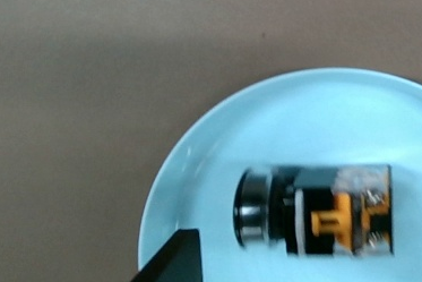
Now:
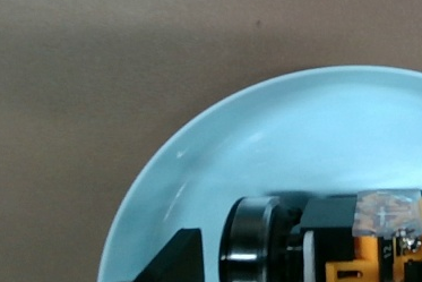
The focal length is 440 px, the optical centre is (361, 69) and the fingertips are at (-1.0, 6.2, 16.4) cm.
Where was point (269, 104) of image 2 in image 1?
[271, 98]
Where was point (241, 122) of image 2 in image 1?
[248, 112]
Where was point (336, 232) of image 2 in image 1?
[319, 190]
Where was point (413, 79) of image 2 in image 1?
[383, 80]
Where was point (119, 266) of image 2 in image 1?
[154, 225]
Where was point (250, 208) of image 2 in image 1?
[256, 176]
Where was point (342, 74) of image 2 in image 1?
[327, 74]
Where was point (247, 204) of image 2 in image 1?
[253, 172]
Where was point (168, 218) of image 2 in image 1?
[192, 186]
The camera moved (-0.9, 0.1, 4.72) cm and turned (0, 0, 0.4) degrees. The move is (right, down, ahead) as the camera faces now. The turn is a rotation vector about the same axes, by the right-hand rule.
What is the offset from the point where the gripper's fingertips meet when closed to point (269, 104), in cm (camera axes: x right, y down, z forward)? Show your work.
Match in image 1: (271, 98)
Lens distortion: small
Corrected for the turn = (271, 98) rotated by (0, 0, -0.4) degrees = (271, 99)
Shift in y = 99 - 104 = -5 px, too small to triangulate
Depth by eye ~ 15.6 cm
Right of the camera = (x - centre x) * depth / focal length = (269 - 361) * 15.6 / 440 = -3.3 cm
Down from the camera = (y - centre y) * depth / focal length = (104 - 69) * 15.6 / 440 = 1.2 cm
Offset = (right, down, depth) - fingertips = (-3.3, 1.2, 15.6) - (-1.0, 6.2, 16.4) = (-2.3, -5.0, -0.8) cm
Would the fingertips close on that exact spot? no
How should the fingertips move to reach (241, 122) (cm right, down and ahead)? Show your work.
Match in image 1: (248, 112)
Lens distortion: small
Corrected for the turn = (248, 112) rotated by (0, 0, -0.4) degrees = (248, 113)
Shift in y = 113 - 122 = -9 px, too small to triangulate
Depth by eye ~ 15.8 cm
Right of the camera = (x - centre x) * depth / focal length = (241 - 361) * 15.8 / 440 = -4.3 cm
Down from the camera = (y - centre y) * depth / focal length = (122 - 69) * 15.8 / 440 = 1.9 cm
Offset = (right, down, depth) - fingertips = (-4.3, 1.9, 15.8) - (-1.0, 6.2, 16.4) = (-3.3, -4.3, -0.6) cm
Would the fingertips close on that exact spot? no
